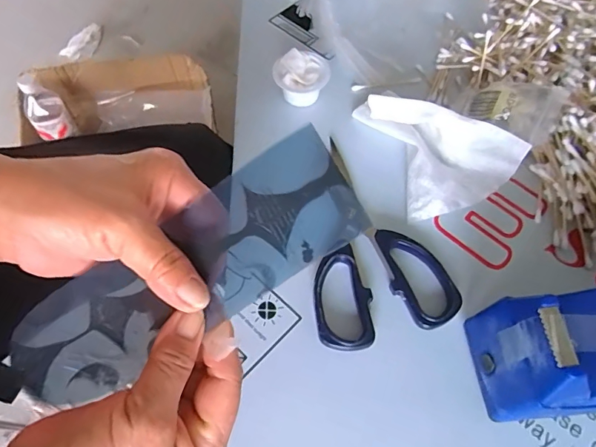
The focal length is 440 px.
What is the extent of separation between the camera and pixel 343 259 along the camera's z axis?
0.350 meters

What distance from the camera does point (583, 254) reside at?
0.361 meters

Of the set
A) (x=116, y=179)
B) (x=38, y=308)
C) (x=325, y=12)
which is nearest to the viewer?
(x=116, y=179)

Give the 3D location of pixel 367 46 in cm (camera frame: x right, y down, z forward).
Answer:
(7.4, -19.0, 46.9)

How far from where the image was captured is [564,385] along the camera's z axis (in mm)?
227

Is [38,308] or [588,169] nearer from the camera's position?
[38,308]

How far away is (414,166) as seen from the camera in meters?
0.375

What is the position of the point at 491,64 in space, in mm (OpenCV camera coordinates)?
(188, -155, 425)

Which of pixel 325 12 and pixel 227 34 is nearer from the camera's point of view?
pixel 325 12

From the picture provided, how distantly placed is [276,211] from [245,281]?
3.9cm

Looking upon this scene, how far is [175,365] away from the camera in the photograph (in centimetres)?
20.2

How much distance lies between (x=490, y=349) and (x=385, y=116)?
220mm

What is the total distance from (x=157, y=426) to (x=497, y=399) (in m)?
0.217

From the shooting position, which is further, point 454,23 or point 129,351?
point 454,23

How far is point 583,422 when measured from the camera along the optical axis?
0.302 m

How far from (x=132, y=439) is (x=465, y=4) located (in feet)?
1.712

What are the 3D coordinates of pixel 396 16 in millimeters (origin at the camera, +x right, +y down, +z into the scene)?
(110, -231, 487)

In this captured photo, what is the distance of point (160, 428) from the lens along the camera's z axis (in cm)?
18.6

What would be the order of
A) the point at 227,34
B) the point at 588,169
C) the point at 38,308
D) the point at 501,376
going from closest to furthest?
1. the point at 38,308
2. the point at 501,376
3. the point at 588,169
4. the point at 227,34

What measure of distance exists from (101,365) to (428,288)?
0.239 m

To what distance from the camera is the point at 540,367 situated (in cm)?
24.0

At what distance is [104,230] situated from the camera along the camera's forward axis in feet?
0.634

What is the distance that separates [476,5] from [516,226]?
0.267 m
